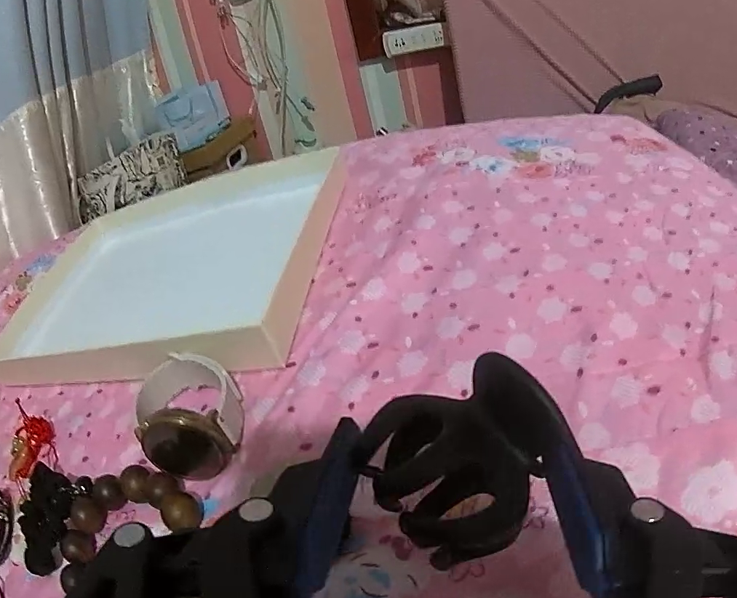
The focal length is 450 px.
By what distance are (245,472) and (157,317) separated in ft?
0.590

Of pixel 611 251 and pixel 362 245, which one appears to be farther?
pixel 362 245

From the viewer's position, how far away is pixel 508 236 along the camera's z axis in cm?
27.1

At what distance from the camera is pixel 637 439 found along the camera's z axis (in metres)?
0.147

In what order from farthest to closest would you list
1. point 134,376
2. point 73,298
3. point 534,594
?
point 73,298, point 134,376, point 534,594

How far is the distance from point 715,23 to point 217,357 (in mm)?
1227

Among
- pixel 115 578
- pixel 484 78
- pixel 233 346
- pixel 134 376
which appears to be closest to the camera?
pixel 115 578

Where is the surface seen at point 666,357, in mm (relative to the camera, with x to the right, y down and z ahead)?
(134, 27, 170)

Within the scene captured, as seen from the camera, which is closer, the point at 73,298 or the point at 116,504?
the point at 116,504

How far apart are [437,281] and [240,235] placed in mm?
207

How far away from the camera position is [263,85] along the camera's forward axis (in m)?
1.060

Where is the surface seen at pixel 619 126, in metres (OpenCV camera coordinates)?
(0.252, -0.183, 0.387)

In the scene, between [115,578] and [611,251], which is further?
[611,251]

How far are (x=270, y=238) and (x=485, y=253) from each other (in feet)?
0.605

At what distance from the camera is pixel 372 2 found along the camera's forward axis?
0.903 metres

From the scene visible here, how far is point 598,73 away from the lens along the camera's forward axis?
0.816 meters

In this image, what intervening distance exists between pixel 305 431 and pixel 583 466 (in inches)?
5.69

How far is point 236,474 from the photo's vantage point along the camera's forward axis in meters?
0.194

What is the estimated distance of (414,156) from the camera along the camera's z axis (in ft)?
1.317

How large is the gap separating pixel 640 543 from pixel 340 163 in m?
0.381

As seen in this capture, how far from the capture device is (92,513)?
0.585ft

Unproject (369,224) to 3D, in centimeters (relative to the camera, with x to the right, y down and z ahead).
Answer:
(0.0, -5.5, 33.0)

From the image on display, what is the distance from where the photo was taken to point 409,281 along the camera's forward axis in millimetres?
265
